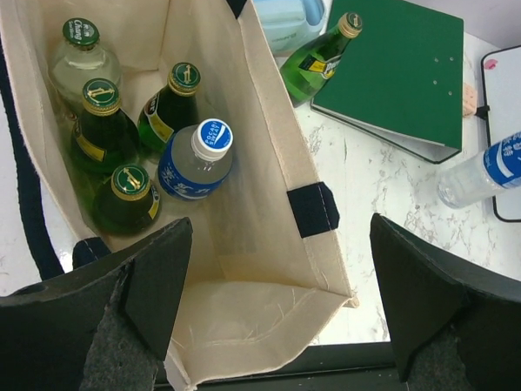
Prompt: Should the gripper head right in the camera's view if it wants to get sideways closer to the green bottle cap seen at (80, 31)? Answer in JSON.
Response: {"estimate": "no"}

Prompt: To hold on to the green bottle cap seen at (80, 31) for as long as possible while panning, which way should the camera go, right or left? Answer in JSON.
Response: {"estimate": "left"}

